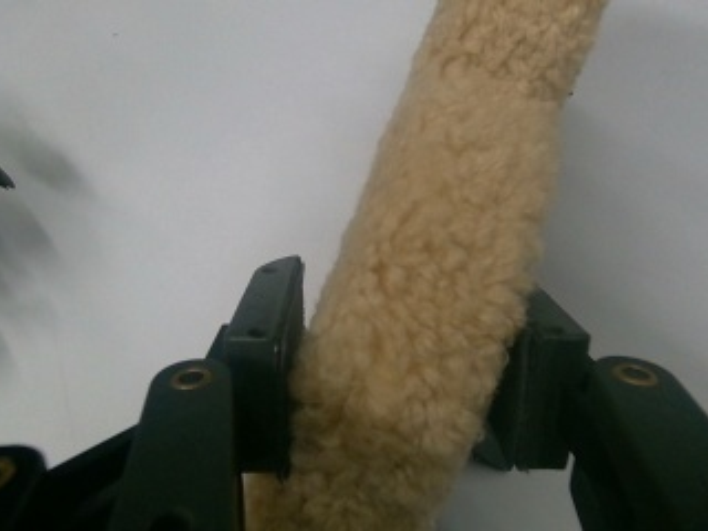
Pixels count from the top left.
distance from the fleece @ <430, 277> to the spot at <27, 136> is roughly 315 mm
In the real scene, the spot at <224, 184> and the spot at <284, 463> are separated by 186 mm, point to point.
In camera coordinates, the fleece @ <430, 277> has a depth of 81 mm.
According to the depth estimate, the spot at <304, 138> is 236 mm from the camera.
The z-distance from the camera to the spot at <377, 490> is 77 mm.
